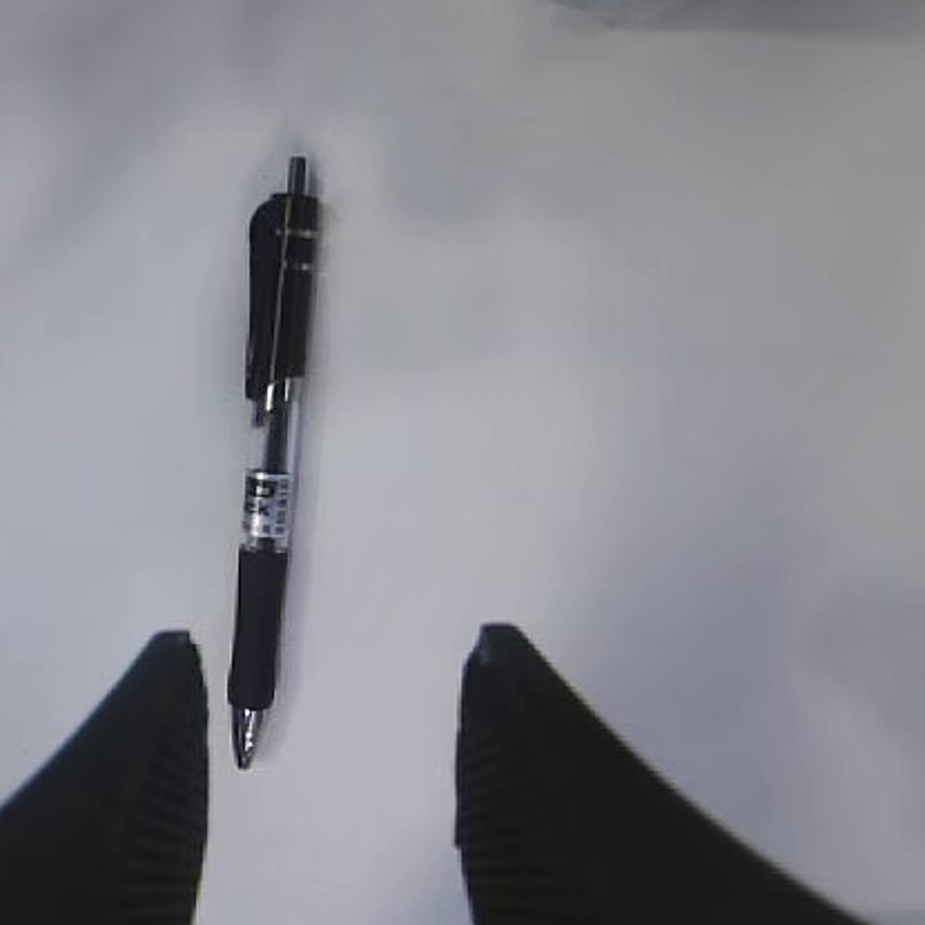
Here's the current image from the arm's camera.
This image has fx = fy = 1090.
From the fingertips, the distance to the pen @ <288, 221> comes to 15.5 centimetres.
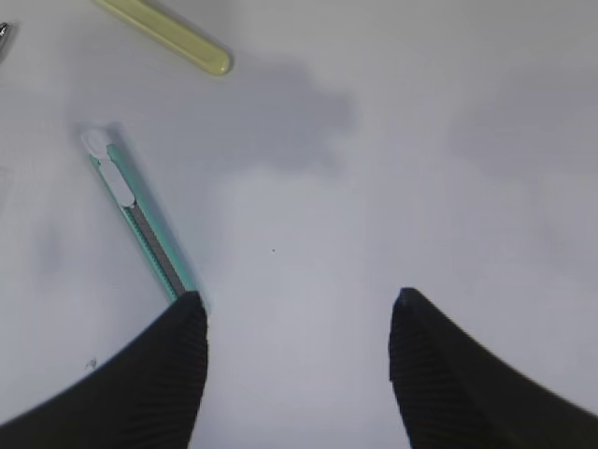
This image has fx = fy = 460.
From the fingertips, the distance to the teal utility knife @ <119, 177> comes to 18.1 centimetres.
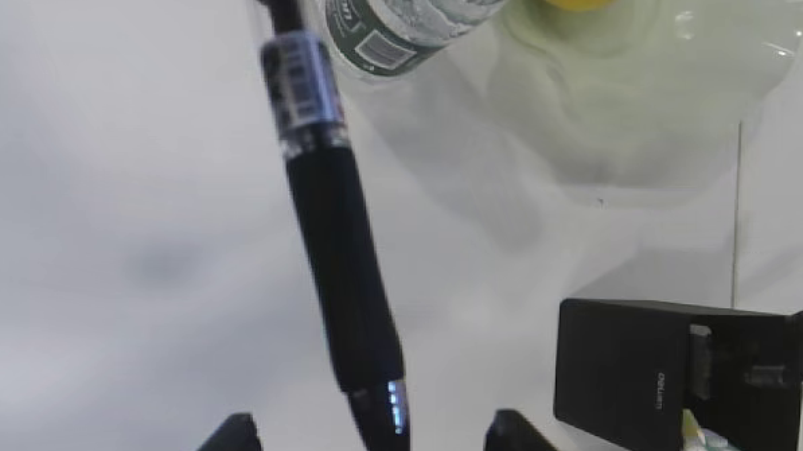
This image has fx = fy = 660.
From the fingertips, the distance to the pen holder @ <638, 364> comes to 25.4 centimetres.
